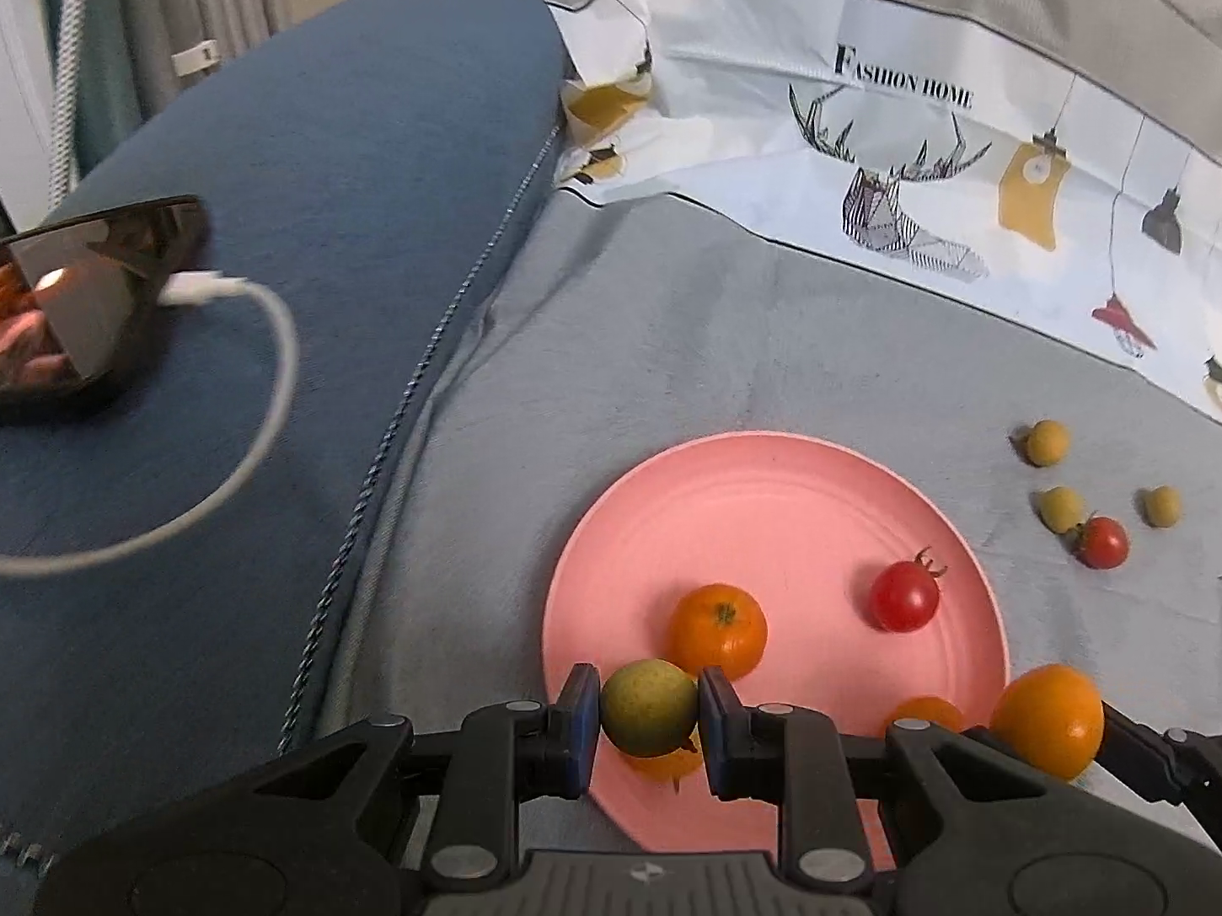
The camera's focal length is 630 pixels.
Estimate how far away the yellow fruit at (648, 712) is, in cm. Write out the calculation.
Real size ≈ 2.1 cm
Edges: (648, 660), (648, 757)
Apparent size = 757 − 660 = 97 px
Distance = focal length × real size ÷ apparent size = 630 × 2.1 ÷ 97 = 13.6 cm
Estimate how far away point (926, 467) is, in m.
0.323
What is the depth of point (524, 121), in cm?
32.4
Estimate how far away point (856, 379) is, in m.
0.344
